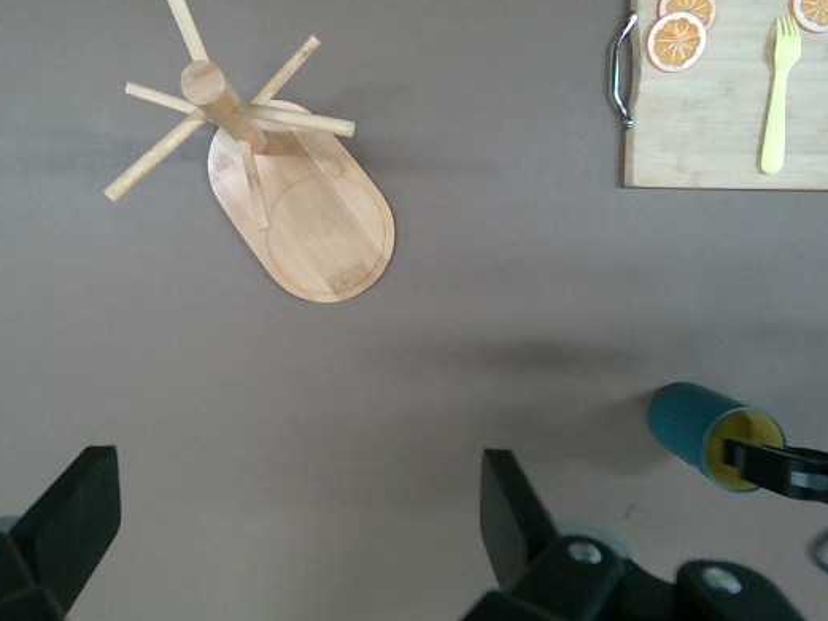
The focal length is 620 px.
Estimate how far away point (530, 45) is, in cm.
62.7
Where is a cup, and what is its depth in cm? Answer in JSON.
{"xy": [692, 420], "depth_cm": 58.8}
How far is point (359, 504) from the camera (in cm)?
65.2
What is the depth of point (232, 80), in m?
0.618
